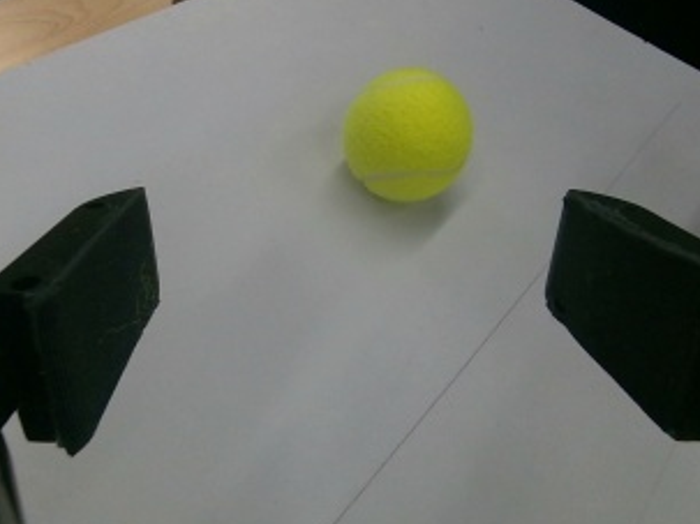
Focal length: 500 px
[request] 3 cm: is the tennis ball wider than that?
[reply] yep
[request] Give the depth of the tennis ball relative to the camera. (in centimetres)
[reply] 23.3 cm
